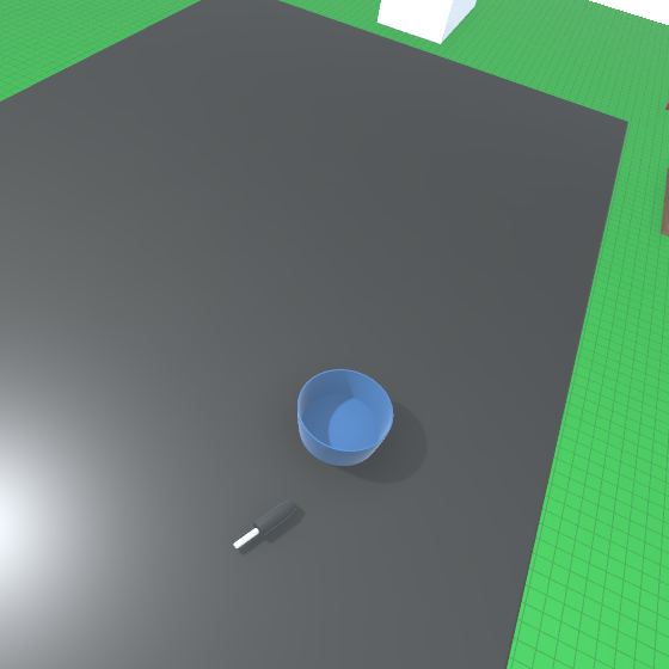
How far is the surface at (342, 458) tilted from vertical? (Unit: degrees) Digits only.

8

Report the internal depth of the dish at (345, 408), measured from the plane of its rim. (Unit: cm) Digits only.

2.7

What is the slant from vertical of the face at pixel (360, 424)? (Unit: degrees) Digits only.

90

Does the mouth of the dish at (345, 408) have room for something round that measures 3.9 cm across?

Yes.

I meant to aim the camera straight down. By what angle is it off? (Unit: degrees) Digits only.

41

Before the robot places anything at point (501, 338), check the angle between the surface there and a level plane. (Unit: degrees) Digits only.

0

